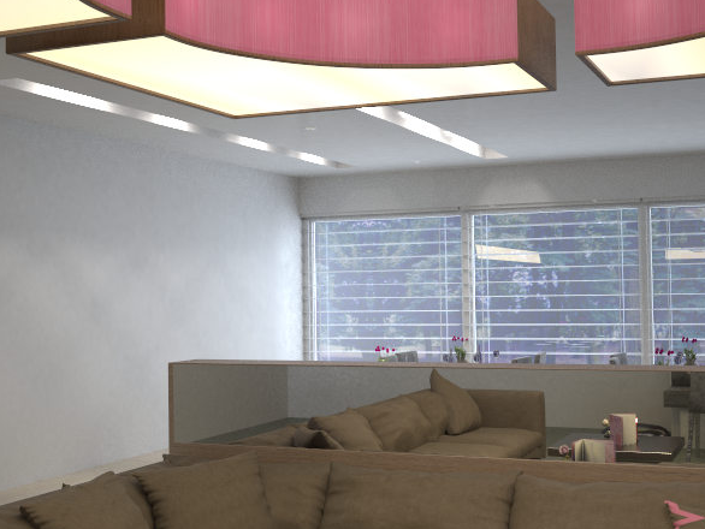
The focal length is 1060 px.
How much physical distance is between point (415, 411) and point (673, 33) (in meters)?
1.79

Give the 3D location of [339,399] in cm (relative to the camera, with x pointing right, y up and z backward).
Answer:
(-5, -51, -403)

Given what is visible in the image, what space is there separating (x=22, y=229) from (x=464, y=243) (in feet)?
15.7

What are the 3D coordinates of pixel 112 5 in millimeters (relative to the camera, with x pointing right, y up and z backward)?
(-518, 559, -2291)

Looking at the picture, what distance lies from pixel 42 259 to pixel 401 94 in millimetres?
4791

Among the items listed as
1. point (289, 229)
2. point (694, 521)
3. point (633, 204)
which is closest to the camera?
point (694, 521)

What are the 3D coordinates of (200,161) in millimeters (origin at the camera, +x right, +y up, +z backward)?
(-1357, 918, -9484)

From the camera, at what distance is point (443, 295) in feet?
35.5

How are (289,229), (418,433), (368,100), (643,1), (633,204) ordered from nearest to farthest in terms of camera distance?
(643,1)
(368,100)
(418,433)
(633,204)
(289,229)

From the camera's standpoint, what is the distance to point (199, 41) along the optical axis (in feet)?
8.54

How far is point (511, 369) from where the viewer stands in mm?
3776

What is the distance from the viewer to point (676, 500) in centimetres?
326

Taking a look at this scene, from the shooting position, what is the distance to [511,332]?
10.5 metres

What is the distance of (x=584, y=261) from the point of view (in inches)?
405

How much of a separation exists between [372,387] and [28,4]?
84.7 inches

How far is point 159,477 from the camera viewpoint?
363cm

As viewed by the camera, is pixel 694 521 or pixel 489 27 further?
pixel 694 521

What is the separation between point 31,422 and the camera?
24.1 ft

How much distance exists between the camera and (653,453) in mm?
3578

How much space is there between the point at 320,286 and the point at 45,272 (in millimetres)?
4275

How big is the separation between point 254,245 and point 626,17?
785 centimetres

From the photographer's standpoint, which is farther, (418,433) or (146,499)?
(418,433)

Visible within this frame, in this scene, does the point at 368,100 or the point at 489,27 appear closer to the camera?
the point at 489,27
